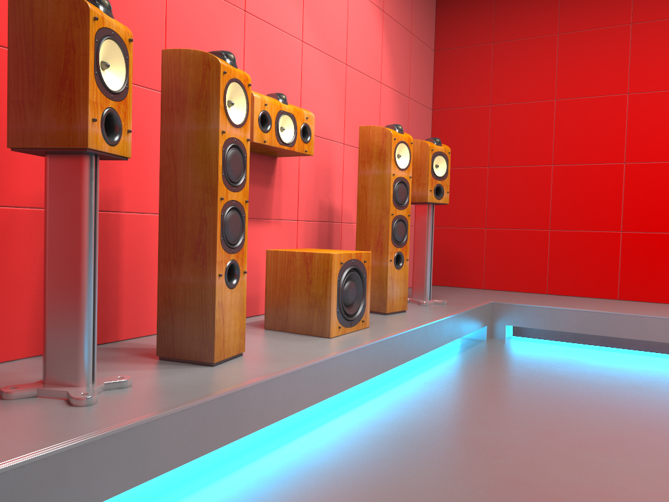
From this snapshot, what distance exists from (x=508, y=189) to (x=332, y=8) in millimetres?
2062

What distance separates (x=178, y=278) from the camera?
6.33 ft

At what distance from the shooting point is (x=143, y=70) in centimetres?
229

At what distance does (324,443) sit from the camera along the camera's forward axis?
1.92m

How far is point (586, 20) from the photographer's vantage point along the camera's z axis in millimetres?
4328

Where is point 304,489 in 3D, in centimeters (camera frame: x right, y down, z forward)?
(-8, 65, 158)

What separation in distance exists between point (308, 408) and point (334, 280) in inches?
21.0

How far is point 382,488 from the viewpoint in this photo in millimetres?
1598

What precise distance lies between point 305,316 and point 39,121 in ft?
4.45

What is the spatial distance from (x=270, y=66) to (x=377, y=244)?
1.09 m

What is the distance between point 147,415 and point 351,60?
289 cm

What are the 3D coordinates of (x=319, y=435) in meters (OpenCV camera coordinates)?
(-0.05, 0.63, 2.00)

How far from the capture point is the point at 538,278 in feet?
14.9

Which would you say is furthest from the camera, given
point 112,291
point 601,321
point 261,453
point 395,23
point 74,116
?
point 395,23

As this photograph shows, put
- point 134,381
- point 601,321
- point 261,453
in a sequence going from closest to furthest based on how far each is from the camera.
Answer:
1. point 134,381
2. point 261,453
3. point 601,321

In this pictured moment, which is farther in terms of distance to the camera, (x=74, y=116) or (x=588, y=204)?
(x=588, y=204)

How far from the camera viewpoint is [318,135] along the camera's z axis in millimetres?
3420

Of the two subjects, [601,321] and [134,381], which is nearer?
[134,381]

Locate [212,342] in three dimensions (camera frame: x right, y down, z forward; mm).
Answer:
(-397, 297, 1888)

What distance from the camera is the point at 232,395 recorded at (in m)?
1.63

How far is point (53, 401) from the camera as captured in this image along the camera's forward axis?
58.4 inches

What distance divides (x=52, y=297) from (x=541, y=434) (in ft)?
5.48
